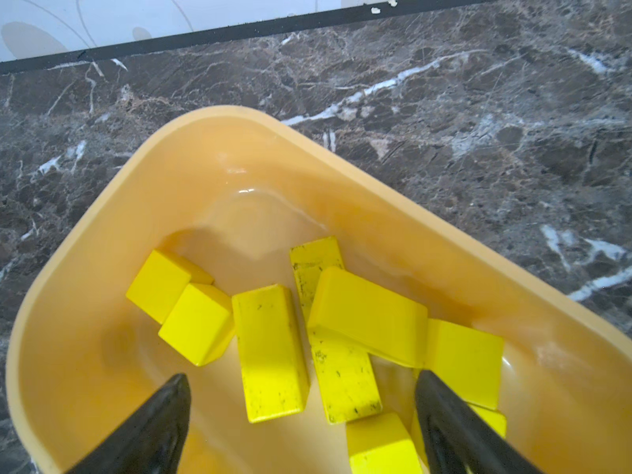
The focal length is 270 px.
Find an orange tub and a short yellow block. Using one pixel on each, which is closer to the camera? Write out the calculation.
Orange tub: pixel (228, 190), depth: about 17.5 cm
Short yellow block: pixel (360, 313), depth: about 13.5 cm
Depths: 13.5 < 17.5
Answer: short yellow block
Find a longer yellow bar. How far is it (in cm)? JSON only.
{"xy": [349, 392], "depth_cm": 13.9}
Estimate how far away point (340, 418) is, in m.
0.14
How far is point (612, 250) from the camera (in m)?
0.16
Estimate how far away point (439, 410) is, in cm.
7.9
